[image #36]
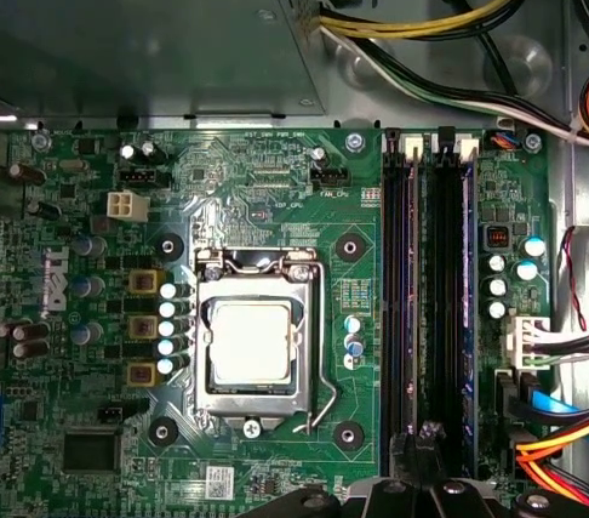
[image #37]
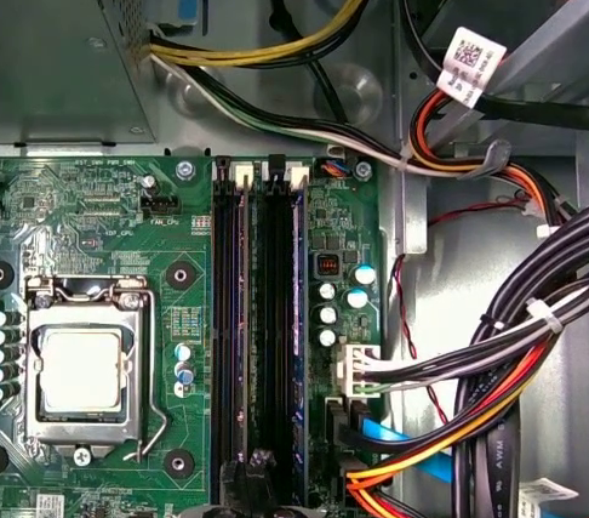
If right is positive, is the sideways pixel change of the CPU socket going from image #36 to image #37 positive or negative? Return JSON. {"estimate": "negative"}
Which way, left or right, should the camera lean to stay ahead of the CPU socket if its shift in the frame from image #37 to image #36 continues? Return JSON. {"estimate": "right"}
